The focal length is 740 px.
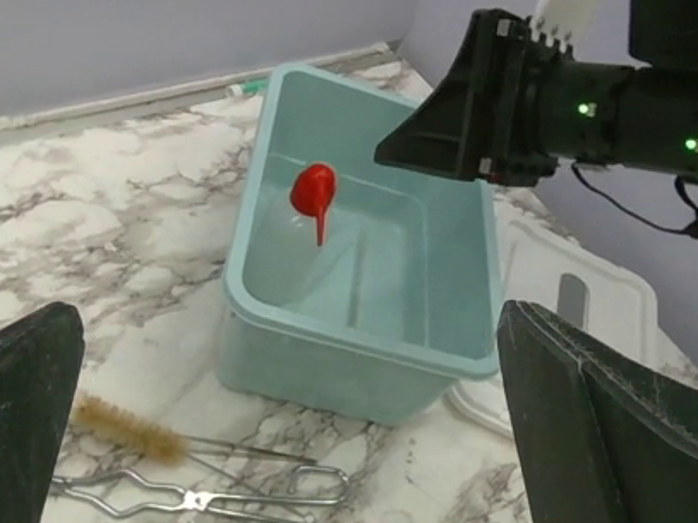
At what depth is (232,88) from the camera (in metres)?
0.856

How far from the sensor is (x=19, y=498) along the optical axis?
11.8 centimetres

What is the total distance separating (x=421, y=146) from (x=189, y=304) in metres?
0.278

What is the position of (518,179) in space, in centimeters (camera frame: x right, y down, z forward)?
(10.6, -5.2, 46.5)

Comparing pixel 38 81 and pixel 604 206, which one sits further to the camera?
pixel 604 206

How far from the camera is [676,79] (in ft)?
1.238

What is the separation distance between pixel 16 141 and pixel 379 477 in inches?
18.03

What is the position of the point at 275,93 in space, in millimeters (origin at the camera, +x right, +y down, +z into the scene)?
(-65, -147, 641)

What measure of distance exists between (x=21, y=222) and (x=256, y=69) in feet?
1.214

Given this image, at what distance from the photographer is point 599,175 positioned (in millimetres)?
896

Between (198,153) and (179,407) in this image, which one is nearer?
(179,407)

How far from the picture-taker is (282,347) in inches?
21.55

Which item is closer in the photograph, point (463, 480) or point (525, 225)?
point (463, 480)

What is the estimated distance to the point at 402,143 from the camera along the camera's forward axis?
492 mm

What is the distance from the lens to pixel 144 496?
1.781 ft

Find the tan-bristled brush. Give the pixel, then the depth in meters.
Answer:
[124, 427], 0.544 meters

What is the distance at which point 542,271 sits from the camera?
0.826m

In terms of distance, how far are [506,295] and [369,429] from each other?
226 mm
